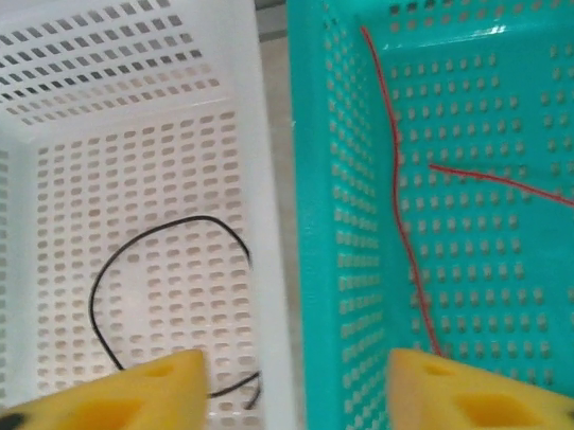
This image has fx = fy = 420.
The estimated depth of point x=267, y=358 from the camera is 0.173 m.
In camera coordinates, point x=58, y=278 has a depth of 0.316 m.
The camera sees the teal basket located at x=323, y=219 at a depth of 0.175 m.
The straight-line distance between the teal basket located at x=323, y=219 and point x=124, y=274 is 0.188 m.
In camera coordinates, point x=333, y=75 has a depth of 0.209 m.
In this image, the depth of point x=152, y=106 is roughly 0.308 m.
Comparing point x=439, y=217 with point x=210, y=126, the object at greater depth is point x=210, y=126.
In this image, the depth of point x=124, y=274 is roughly 0.303 m.
